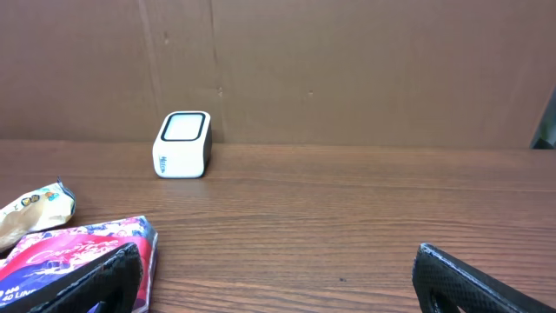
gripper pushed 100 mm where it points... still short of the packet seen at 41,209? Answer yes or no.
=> yes
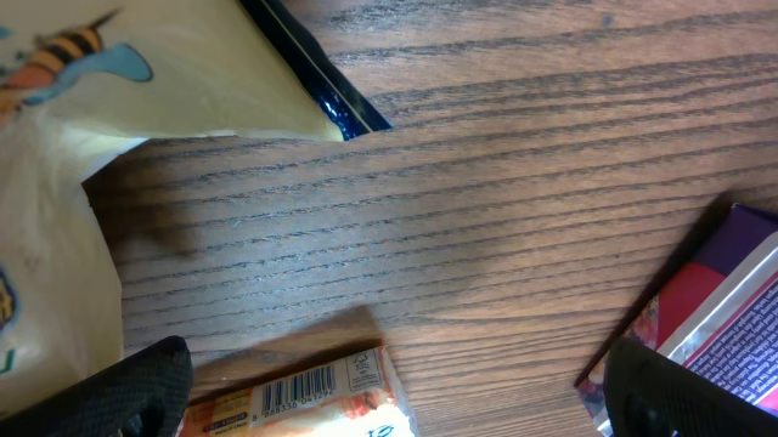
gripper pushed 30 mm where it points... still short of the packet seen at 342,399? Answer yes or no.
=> no
